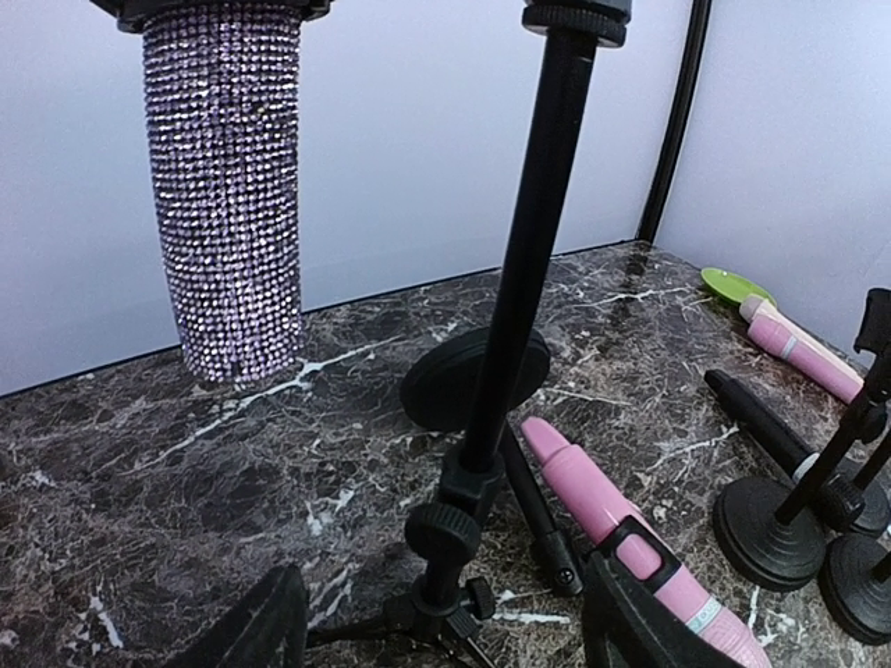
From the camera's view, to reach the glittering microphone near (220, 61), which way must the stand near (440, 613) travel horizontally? Left.
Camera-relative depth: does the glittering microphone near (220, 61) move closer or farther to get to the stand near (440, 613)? Farther.
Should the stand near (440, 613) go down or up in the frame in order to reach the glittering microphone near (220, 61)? Up.
